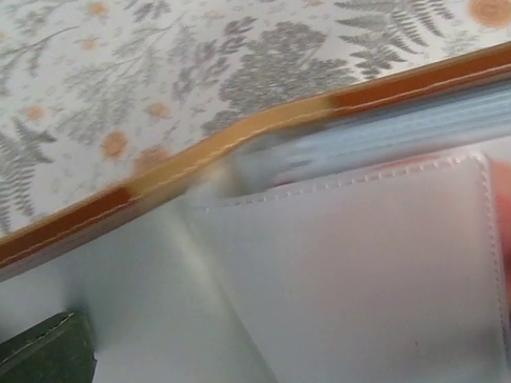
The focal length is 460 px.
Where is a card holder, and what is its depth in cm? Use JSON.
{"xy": [356, 254], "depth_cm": 8.5}
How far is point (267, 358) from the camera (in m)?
0.097
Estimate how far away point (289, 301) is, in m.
0.091
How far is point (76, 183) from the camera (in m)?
0.360
